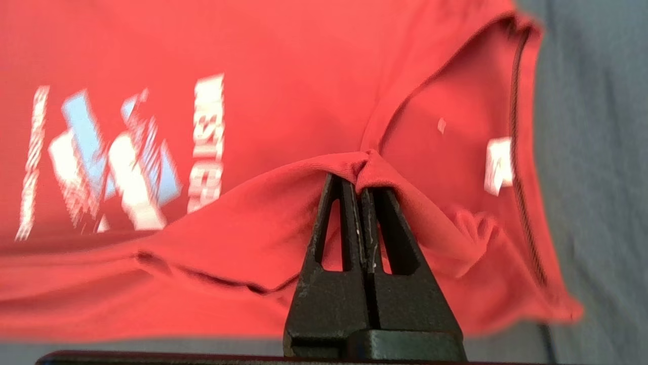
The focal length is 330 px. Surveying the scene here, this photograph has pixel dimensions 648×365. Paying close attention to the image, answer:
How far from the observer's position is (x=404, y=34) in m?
0.216

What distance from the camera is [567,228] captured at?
0.630 feet

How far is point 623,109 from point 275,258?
0.729ft

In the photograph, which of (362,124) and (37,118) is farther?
(37,118)

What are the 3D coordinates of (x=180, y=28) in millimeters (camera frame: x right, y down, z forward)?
(-119, -126, 262)

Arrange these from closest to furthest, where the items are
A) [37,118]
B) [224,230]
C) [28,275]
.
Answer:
[224,230]
[28,275]
[37,118]

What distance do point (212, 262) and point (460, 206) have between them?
151 mm

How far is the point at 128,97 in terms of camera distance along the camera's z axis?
0.266 m

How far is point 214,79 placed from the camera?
0.823 feet

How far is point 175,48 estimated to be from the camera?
10.29 inches

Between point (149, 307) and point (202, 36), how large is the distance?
20.7cm

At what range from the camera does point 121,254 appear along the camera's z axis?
20.3cm

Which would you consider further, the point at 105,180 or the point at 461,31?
the point at 105,180

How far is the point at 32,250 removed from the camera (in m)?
0.253

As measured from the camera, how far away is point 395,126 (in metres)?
0.211

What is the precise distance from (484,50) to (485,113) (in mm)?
41

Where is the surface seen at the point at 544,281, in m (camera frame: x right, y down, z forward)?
(0.124, 0.055, 0.183)
